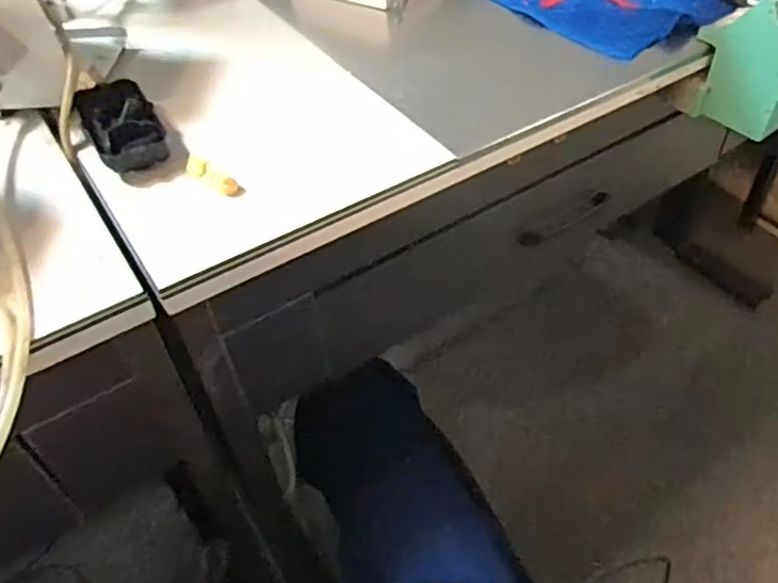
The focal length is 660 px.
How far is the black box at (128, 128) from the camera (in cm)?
52.5
